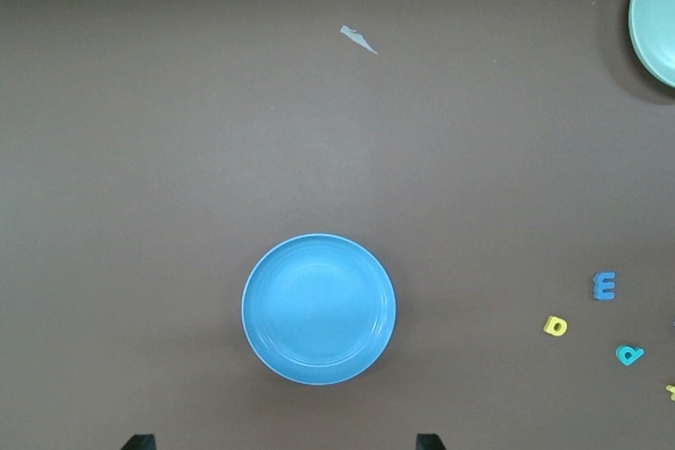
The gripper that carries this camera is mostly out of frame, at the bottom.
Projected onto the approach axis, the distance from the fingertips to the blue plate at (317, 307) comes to 42.1 centimeters.
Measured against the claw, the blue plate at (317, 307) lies right.
